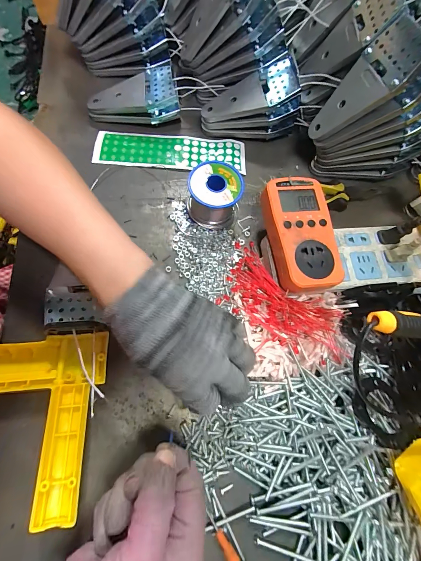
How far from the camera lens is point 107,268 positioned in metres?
0.237

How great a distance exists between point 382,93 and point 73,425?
1.487 ft

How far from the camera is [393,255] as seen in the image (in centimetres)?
34.0

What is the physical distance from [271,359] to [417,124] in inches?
13.03

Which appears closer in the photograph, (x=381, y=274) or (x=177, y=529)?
(x=177, y=529)

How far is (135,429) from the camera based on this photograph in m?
0.300

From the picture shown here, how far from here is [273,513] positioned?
292 millimetres

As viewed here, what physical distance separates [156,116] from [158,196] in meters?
0.128

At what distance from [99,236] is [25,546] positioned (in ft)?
0.878

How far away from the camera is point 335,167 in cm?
39.6

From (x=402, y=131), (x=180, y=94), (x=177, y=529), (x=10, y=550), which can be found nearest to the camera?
(x=177, y=529)

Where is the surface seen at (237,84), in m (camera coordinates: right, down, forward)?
(0.040, -0.298, 0.380)

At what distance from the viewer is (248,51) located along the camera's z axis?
0.351 m

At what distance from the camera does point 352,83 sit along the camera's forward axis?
0.305 m

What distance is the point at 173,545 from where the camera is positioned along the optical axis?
0.704 feet

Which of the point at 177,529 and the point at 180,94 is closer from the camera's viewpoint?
the point at 177,529

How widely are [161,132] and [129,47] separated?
0.143 metres

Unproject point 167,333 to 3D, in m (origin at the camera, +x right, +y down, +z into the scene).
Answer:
(-0.035, 0.038, 0.230)

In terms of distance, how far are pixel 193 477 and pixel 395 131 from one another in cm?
42.4

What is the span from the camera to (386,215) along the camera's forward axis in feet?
1.357

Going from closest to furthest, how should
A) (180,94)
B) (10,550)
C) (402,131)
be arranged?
1. (10,550)
2. (402,131)
3. (180,94)

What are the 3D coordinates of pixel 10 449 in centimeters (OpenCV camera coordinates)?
(-18.9, 15.3, 28.5)

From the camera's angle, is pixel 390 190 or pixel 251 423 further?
pixel 390 190
